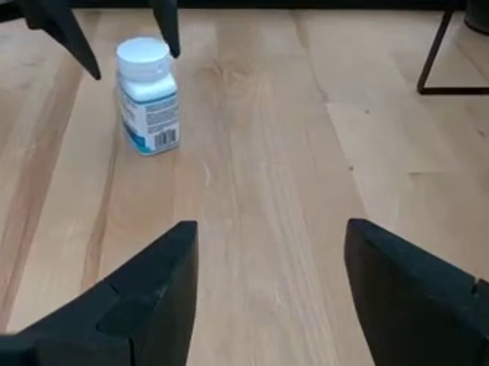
Give me the fingertip distance to the vial near (146, 88).
(A) 266 millimetres
(B) 452 millimetres
(A) 266 millimetres
